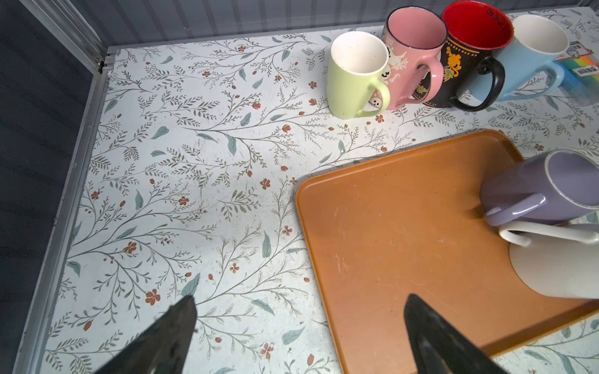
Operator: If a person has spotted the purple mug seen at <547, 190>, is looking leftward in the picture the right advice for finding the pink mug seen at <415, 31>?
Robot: yes
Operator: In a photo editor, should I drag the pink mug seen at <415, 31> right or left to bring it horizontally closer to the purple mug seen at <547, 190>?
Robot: right
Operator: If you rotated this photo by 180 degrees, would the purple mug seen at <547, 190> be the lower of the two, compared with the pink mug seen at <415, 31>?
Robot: no
